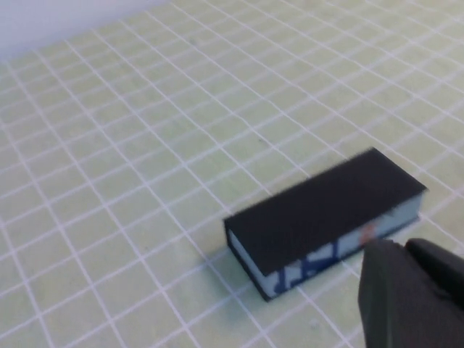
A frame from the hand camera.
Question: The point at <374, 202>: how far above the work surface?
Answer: 35 mm

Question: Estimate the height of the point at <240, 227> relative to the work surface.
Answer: 36 mm

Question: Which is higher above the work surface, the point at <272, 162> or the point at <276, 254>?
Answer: the point at <276, 254>

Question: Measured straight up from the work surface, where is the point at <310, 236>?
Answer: 36 mm

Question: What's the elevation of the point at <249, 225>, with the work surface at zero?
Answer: 36 mm

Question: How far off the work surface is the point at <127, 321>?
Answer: 0 mm

